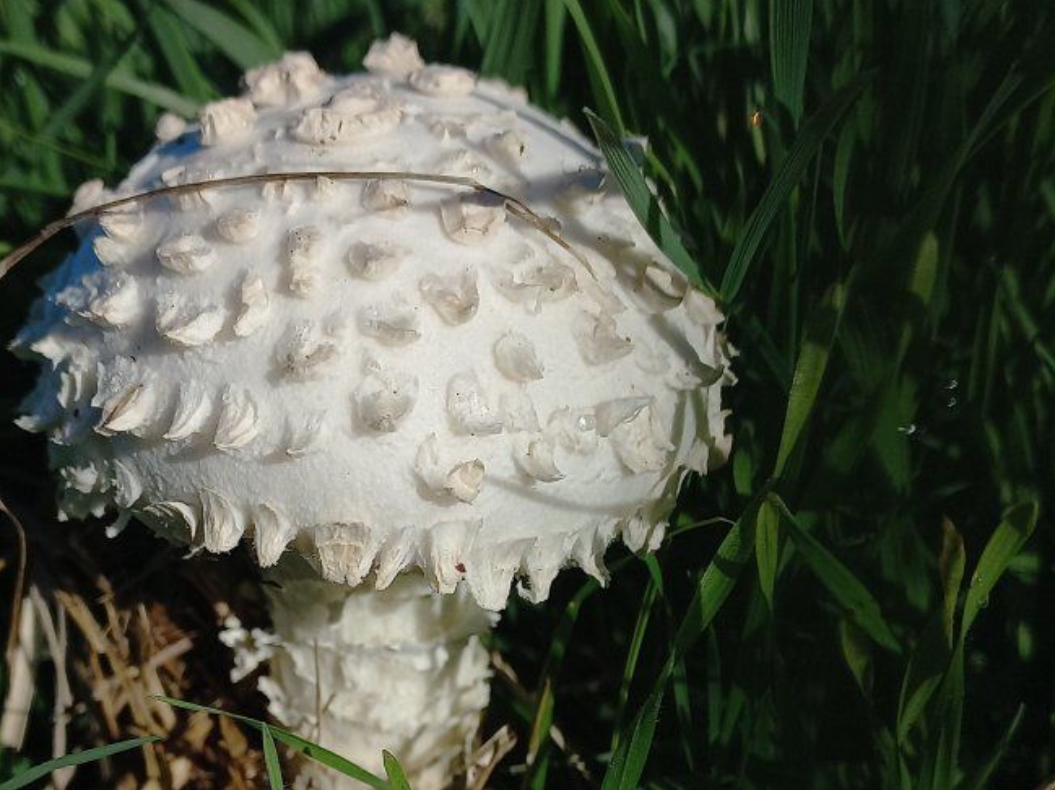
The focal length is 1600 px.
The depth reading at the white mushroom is 20.6 centimetres.
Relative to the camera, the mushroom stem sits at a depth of 26.3 centimetres.
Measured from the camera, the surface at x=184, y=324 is 21.1 centimetres away.
